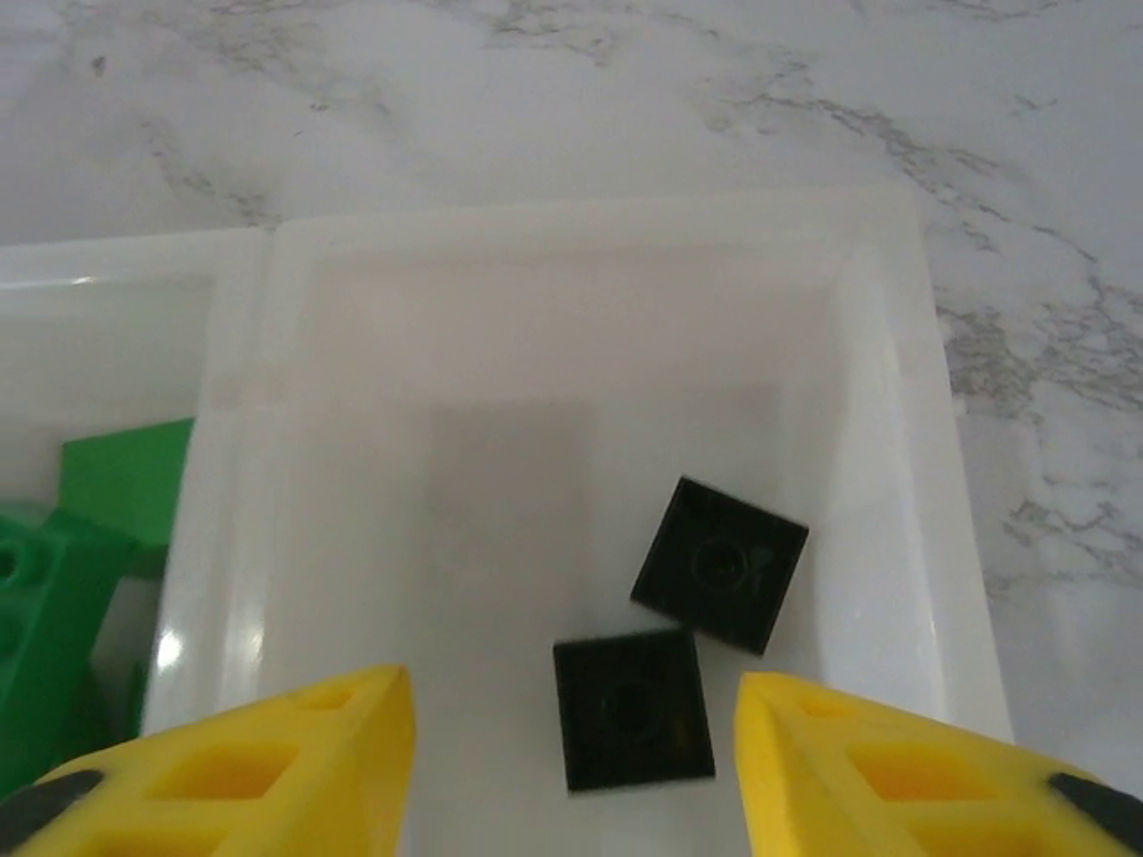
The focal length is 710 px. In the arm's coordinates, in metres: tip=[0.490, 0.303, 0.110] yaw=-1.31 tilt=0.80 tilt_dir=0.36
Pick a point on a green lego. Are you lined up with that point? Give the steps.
Green lego: pixel (120, 477)
Spot straight below the gripper: (606, 703)
Error right in the picture ≈ -0.117 m
Error up in the picture ≈ 0.051 m
Picture right, in the arm's axes = (cos(yaw), sin(yaw)) = (cos(-1.31), sin(-1.31)) = (0.258, -0.966)
Picture up, in the arm's axes = (-sin(yaw), cos(yaw)) = (0.966, 0.258)
Move = error right · picture right + error up · picture up = -0.117 · (0.258, -0.966) + 0.051 · (0.966, 0.258) = (0.019, 0.126) m
Goal = tip + move = (0.490, 0.303) + (0.019, 0.126) = (0.509, 0.429) m
Length of the move = √(0.019² + 0.126²) = 0.127 m
Lined up (within 0.02 m)? 0.127 ≥ 0.02, so no
